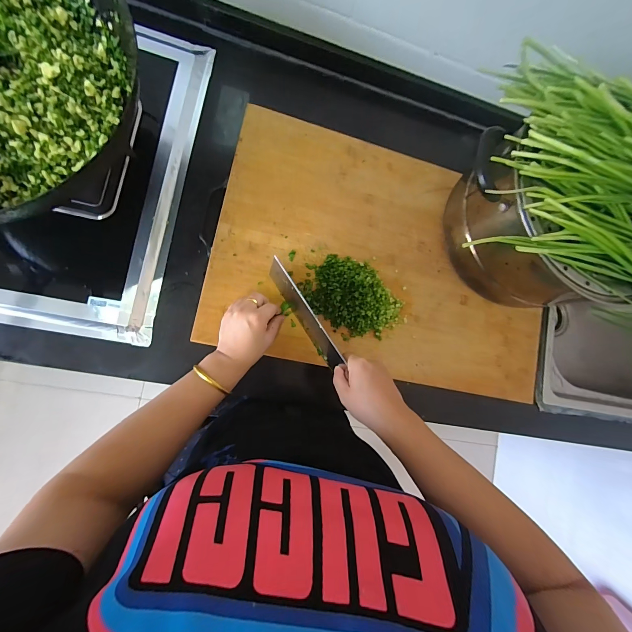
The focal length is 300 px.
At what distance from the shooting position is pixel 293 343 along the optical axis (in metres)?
0.457

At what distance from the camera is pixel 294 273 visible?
46.4cm

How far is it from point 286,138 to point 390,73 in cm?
22.6

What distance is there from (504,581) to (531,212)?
36.0cm

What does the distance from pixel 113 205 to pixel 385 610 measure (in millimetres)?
533

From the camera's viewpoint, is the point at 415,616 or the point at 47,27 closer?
the point at 415,616

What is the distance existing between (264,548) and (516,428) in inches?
23.34

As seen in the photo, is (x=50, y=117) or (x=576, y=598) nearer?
(x=576, y=598)

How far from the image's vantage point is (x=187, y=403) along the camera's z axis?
324mm

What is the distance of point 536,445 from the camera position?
1256 millimetres

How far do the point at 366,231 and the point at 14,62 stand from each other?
474mm

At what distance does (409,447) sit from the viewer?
12.34 inches

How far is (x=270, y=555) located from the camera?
0.163 metres

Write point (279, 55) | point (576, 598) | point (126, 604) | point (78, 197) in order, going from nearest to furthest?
point (126, 604) → point (576, 598) → point (78, 197) → point (279, 55)

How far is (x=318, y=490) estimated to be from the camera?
0.204 metres

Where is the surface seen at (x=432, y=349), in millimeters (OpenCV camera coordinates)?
(198, 56, 517)

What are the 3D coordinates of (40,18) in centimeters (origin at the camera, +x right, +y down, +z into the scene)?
(-31.1, -33.5, 32.0)

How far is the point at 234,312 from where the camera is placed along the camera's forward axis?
0.380 meters

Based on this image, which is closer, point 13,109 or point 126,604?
point 126,604

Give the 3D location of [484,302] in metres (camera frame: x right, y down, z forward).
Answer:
(0.300, -0.026, 0.544)

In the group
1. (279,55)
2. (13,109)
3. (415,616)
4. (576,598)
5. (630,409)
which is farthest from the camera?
(630,409)

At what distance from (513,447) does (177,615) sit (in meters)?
1.580

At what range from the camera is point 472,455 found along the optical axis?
1420 millimetres
